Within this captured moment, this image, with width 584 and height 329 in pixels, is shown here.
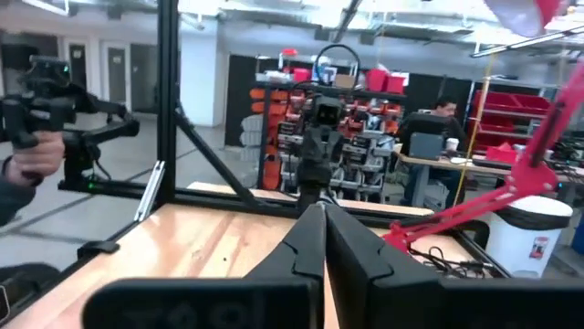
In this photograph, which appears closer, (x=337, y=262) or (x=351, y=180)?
(x=337, y=262)

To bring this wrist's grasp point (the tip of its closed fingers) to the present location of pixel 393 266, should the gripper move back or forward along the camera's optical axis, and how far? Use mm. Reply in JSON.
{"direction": "back", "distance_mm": 47}

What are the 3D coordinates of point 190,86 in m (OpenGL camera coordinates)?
(-1.631, 1.263, -4.630)

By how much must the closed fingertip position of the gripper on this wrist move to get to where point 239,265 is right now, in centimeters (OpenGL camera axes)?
(-10.6, -15.2, -40.4)

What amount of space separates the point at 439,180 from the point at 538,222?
2.466 ft

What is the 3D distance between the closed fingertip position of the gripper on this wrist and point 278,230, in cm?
56.0

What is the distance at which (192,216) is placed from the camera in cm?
68.2

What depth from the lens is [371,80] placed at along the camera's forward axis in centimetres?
210.1

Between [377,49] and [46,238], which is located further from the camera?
[377,49]

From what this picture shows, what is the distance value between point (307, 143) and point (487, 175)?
1.941 metres

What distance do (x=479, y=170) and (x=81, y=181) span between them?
2.195 metres

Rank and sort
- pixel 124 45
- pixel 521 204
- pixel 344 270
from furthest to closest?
pixel 124 45 > pixel 521 204 > pixel 344 270

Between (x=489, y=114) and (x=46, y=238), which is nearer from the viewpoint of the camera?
(x=46, y=238)

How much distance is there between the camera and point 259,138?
2.694m

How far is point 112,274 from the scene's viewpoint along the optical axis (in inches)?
17.95

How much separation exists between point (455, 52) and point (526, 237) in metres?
3.453

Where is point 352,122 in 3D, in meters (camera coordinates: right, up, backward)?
(0.432, 0.327, -2.201)

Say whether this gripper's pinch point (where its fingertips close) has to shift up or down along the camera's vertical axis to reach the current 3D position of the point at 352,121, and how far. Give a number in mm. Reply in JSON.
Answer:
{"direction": "up", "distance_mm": 359}

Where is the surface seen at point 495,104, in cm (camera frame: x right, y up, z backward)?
(244.9, 76.2, -358.7)

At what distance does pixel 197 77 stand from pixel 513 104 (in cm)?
439.1

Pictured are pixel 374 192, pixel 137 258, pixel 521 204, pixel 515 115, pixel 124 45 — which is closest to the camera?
pixel 137 258

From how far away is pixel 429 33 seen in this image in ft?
14.195

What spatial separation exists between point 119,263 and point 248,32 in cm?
455.1

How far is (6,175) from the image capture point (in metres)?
0.438

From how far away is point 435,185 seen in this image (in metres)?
2.434

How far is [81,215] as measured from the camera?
2.351m

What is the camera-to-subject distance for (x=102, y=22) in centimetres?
418.0
